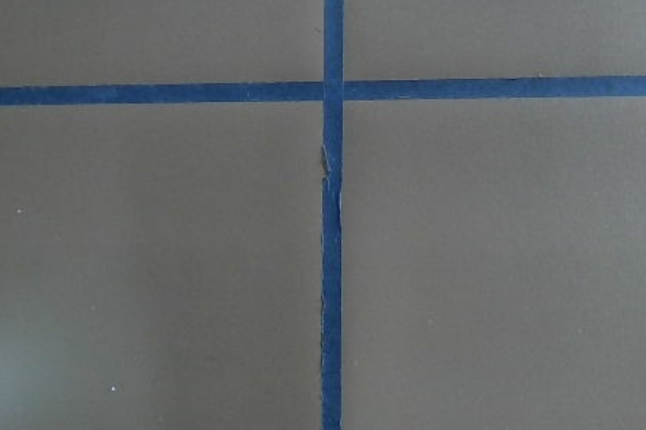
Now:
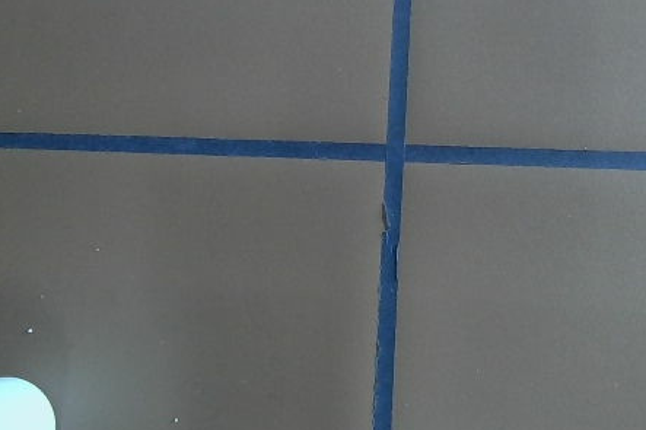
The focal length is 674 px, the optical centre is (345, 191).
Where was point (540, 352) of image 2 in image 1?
[497, 298]
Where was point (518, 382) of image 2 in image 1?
[474, 332]
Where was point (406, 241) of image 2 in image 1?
[348, 186]
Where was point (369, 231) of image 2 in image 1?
[309, 177]
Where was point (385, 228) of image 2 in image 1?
[326, 173]
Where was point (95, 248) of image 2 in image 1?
[16, 210]
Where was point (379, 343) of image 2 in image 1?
[325, 297]
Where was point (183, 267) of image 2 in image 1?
[111, 226]
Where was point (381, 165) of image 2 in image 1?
[318, 105]
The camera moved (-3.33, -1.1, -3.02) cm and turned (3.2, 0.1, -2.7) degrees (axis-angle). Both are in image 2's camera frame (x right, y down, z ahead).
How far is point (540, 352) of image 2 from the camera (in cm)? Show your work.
Match in image 1: (497, 298)
Lens distortion: small
With the camera's turn undone = (497, 298) rotated by (-3.2, -0.1, 2.7) degrees = (491, 344)
Parallax in x = 491 - 540 = -49 px
Pixels from centre = 491 - 345 = 146 px
Depth = (focal length × move right - pixels from centre × move ahead) / parallax = (674 × (-3.33) - 146 × (-3.02)) / (-49) = (-2244.42 - (-440.92)) / (-49) = -1803.5 / (-49) = 36.8 cm
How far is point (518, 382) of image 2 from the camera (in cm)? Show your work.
Match in image 1: (474, 332)
Lens distortion: small
With the camera's turn undone = (474, 332) rotated by (-3.2, -0.1, 2.7) degrees = (467, 378)
Parallax in x = 467 - 518 = -51 px
Pixels from centre = 467 - 345 = 122 px
Depth = (focal length × move right - pixels from centre × move ahead) / parallax = (674 × (-3.33) - 122 × (-3.02)) / (-51) = (-2244.42 - (-368.44)) / (-51) = -1875.98 / (-51) = 36.8 cm
